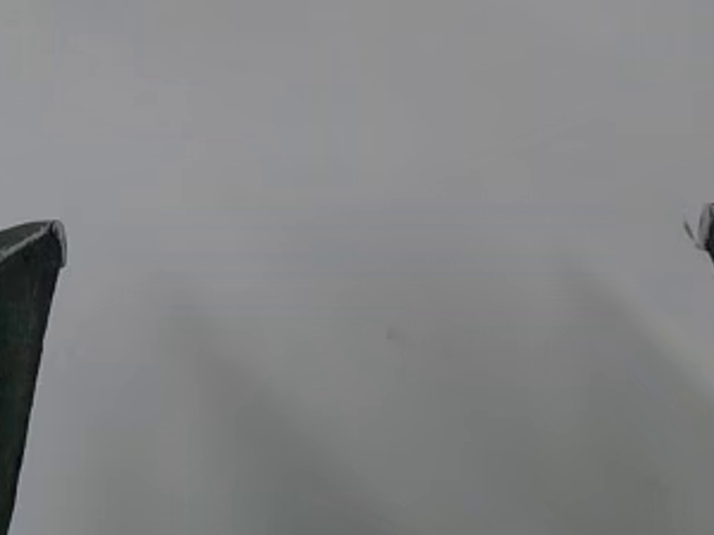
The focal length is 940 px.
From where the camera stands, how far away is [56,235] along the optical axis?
0.104 m

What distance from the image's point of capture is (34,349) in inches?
3.78

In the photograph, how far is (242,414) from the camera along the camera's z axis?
14.5 cm

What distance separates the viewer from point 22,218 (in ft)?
0.507

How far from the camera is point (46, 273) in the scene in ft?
0.329

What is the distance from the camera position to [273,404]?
148 millimetres
